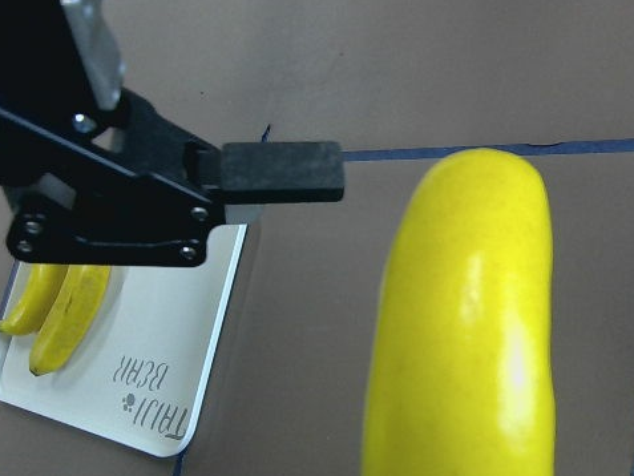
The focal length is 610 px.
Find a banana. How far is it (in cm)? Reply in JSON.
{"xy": [69, 318], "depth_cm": 67.7}
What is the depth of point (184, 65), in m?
0.745
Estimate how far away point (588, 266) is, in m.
0.432
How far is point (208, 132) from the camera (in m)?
0.688
